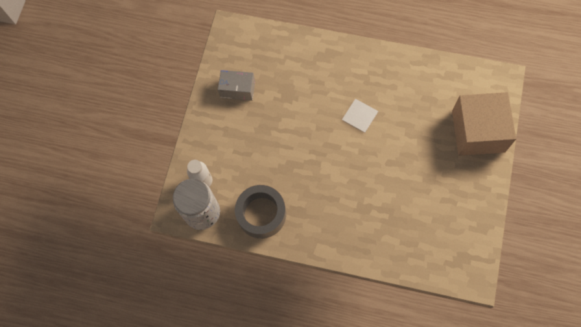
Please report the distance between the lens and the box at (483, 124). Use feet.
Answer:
4.6 ft
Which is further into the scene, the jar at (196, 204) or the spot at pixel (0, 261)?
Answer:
The spot at pixel (0, 261)
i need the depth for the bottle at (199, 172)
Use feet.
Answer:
4.6 ft
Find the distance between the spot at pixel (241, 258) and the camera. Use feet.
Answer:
7.3 ft
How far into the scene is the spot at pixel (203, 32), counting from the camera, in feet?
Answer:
8.2 ft
